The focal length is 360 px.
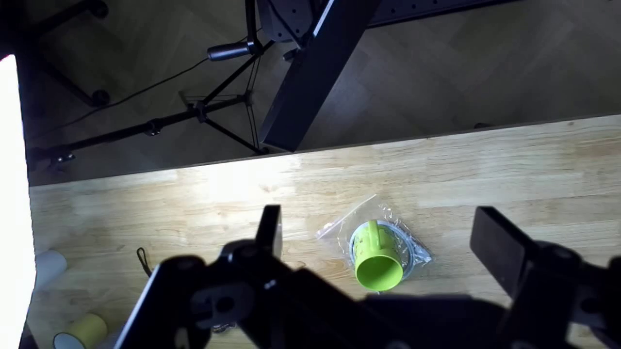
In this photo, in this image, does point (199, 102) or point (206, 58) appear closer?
point (199, 102)

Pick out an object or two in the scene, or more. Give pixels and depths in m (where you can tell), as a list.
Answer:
- table (524, 170): 0.636 m
- coiled white cable (411, 257)
- clear plastic bag (342, 232)
- green cup (383, 246): 0.641 m

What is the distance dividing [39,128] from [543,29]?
6.996 ft

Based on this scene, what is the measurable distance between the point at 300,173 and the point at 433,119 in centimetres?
79.3

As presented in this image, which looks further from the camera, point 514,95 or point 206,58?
point 206,58

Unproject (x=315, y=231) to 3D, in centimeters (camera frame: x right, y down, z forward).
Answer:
(0.7, 11.8, 75.7)

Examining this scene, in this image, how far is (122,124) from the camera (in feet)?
5.221

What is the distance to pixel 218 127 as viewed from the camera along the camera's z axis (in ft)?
3.577

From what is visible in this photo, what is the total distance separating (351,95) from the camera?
135.5 cm

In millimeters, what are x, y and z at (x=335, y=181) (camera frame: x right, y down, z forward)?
(47, 10, 713)

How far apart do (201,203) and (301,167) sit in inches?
9.81

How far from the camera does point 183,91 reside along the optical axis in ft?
4.881

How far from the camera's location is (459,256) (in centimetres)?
71.1

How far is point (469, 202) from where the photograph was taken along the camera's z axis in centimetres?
67.4

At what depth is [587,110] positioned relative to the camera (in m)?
1.219

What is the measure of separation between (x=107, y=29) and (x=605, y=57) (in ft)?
6.054

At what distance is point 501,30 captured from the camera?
1.200 metres

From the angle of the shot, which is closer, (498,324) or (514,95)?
(498,324)
